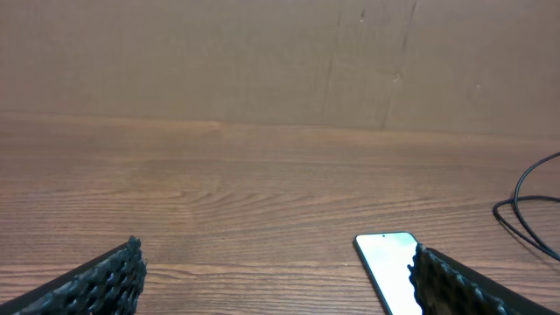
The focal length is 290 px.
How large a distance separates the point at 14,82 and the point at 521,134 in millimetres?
1133

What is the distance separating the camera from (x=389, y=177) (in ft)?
1.562

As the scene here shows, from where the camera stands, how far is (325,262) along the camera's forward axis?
0.310 metres

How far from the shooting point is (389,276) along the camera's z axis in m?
0.291

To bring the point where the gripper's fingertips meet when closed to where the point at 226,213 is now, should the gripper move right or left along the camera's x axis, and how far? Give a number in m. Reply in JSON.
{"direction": "left", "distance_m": 0.069}

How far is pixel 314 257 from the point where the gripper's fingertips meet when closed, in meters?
0.235

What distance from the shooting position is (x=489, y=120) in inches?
26.54

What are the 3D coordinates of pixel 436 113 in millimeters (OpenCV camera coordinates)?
(359, -104, 654)

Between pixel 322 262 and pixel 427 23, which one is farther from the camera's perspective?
pixel 427 23

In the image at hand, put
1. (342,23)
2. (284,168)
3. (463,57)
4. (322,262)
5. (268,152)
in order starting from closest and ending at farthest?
1. (322,262)
2. (284,168)
3. (268,152)
4. (342,23)
5. (463,57)

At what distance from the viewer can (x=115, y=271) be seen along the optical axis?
0.080m

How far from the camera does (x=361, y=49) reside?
57.5cm

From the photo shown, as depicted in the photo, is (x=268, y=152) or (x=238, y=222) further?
(x=268, y=152)

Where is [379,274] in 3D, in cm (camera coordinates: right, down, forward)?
(10.2, 12.0, 29.2)

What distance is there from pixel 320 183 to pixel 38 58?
22.79 inches

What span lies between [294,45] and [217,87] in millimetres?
177

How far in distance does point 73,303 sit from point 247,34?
552 millimetres

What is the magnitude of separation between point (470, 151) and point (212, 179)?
1.726 ft

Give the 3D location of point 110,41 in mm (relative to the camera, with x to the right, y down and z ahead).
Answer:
(-321, -220, 532)

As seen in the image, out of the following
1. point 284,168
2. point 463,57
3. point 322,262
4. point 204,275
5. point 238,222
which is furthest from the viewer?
point 463,57

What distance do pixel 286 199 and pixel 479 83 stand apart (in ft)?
1.766

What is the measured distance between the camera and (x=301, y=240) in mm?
336

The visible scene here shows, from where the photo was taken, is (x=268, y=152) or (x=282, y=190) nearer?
(x=282, y=190)

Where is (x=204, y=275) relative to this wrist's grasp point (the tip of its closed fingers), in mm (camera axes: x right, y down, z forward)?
(-75, 83, 188)

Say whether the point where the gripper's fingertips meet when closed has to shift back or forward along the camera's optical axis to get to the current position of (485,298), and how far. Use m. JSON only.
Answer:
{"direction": "back", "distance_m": 0.031}

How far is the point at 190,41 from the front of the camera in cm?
54.3

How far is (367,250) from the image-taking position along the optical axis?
319mm
